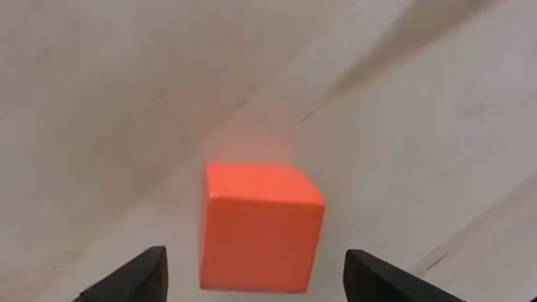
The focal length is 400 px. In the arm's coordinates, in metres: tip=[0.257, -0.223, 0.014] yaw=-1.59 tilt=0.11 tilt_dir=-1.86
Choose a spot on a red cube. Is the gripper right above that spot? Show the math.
Red cube: pixel (258, 226)
Where the gripper would land: (268, 269)
Offset right in the image ≈ -0.004 m
Offset up in the image ≈ 0.015 m
Image right, in the arm's axes = (cos(yaw), sin(yaw)) = (cos(-1.59), sin(-1.59)) = (-0.019, -1.000)
Image up, in the arm's axes = (-sin(yaw), cos(yaw)) = (1.000, -0.019)
Move = offset right × image right + offset up × image up = -0.004 × (-0.019, -1.000) + 0.015 × (1.000, -0.019) = (0.015, 0.004) m
Target = tip + move = (0.257, -0.223) + (0.015, 0.004) = (0.272, -0.219) m
Length of the move = √(0.015² + 0.004²) = 0.016 m
Lined up (within 0.02 m)? 0.016 < 0.02, so yes
